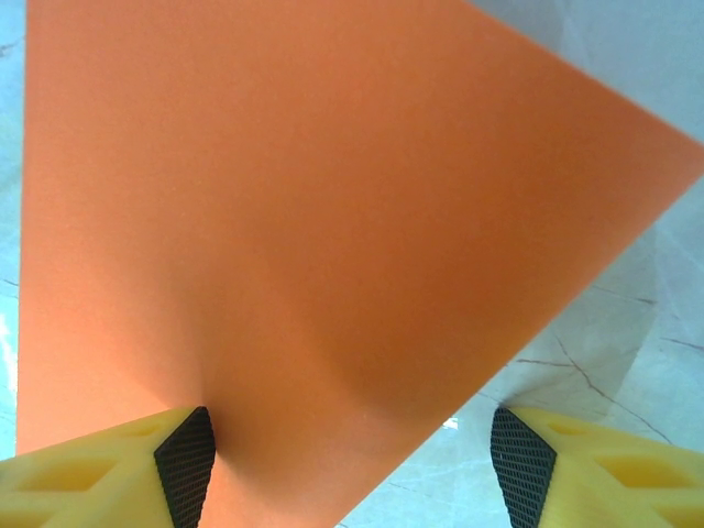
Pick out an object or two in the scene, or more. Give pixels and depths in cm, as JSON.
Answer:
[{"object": "sheet", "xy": [331, 198], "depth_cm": 6.8}]

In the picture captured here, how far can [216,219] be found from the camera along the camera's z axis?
74 mm

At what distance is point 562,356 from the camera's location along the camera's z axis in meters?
0.080

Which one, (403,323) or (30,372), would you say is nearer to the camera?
(403,323)

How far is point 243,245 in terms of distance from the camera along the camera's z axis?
2.96 inches

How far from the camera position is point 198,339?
0.087 metres

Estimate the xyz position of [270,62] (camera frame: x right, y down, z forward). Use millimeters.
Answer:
(-11, -29, 61)

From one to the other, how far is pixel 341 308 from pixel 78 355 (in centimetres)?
7.0

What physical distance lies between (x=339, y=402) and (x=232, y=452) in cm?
3.4

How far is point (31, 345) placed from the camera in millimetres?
106

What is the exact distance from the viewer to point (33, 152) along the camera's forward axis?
0.256ft

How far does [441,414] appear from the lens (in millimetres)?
79

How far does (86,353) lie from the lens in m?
0.101

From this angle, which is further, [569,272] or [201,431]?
[201,431]

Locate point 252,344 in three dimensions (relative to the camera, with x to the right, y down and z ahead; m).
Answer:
(-0.018, 0.015, 0.083)

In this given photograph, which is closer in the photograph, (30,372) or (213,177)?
(213,177)

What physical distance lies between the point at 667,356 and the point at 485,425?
3.6 centimetres

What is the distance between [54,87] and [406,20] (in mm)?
58
